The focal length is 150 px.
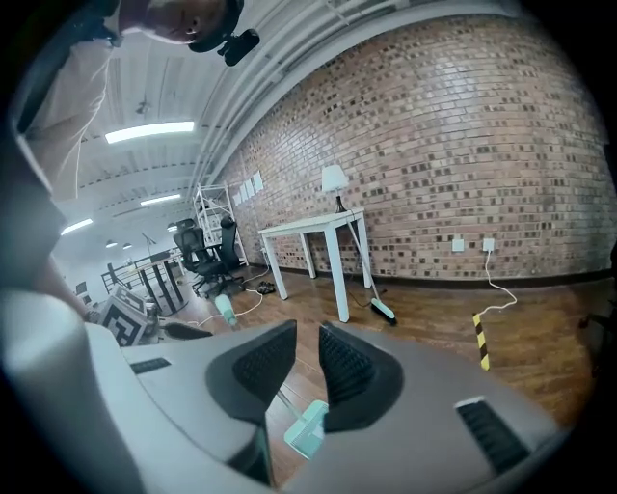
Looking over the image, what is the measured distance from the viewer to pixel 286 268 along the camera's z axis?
2181 mm

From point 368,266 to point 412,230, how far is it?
494 mm

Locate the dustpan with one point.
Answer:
[307,429]

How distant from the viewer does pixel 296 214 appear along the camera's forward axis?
5.671 ft

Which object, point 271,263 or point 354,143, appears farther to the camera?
point 271,263

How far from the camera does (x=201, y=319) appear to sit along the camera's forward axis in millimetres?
1249

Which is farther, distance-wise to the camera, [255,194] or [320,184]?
[255,194]

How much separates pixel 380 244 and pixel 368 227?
18.4 centimetres

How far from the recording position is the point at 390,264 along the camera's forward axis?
1.181 meters

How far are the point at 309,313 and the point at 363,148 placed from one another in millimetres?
1449

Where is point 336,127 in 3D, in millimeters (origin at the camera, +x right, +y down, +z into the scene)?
(268, -1074, 1086)

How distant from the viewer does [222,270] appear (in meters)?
1.732

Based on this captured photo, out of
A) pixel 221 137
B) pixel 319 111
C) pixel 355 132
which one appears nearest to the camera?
pixel 355 132

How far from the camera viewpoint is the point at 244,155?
2.065 m

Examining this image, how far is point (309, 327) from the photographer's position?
98.4cm

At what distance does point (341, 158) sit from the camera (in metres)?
1.173

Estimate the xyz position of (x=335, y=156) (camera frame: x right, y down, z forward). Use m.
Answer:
(0.257, -0.831, 1.208)

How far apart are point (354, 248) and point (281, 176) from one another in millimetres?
1224
